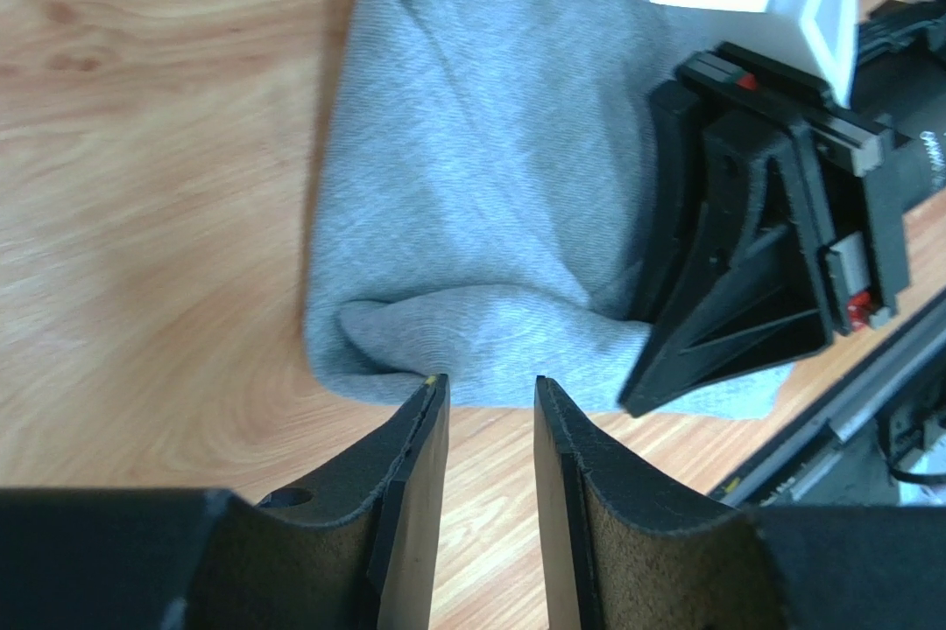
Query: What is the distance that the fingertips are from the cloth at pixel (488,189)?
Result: 8 cm
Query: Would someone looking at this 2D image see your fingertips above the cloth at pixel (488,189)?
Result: no
